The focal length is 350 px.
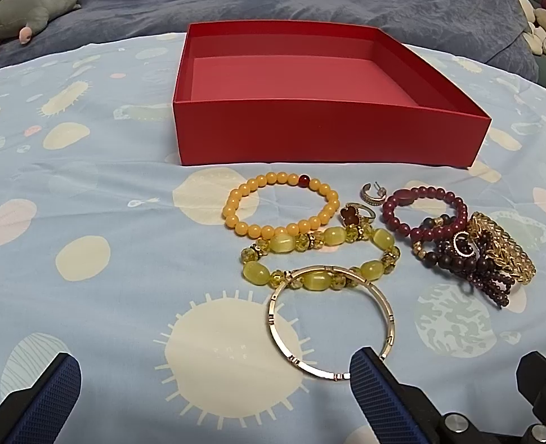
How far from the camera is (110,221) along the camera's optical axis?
0.193 meters

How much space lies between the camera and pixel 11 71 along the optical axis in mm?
421

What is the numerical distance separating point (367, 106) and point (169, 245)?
153mm

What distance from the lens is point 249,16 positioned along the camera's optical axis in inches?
33.07

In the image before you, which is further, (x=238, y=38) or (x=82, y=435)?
(x=238, y=38)

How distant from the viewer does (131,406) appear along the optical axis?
120 millimetres

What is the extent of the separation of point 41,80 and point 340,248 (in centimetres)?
44.7

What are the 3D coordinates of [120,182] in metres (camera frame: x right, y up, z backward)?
(-0.102, 0.028, -0.218)

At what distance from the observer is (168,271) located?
0.171 metres

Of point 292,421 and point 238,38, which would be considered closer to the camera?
point 292,421

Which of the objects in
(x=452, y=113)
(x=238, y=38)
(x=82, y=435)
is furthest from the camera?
(x=238, y=38)

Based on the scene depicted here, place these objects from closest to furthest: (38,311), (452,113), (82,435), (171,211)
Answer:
(82,435) → (38,311) → (171,211) → (452,113)

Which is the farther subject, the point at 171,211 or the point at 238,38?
the point at 238,38

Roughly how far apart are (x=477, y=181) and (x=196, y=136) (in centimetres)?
22.2

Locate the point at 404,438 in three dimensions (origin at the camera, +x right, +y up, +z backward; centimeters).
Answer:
(3.6, -5.3, -7.2)

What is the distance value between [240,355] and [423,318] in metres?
0.095

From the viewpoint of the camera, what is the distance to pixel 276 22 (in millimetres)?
374

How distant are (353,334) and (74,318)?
13.7 centimetres

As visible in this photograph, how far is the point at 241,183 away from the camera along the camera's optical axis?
8.44 inches

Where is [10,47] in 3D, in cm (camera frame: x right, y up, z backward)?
(-77.1, 57.7, -74.6)

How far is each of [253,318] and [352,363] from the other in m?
0.057

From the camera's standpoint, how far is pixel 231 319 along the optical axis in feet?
0.507

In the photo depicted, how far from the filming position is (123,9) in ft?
2.932
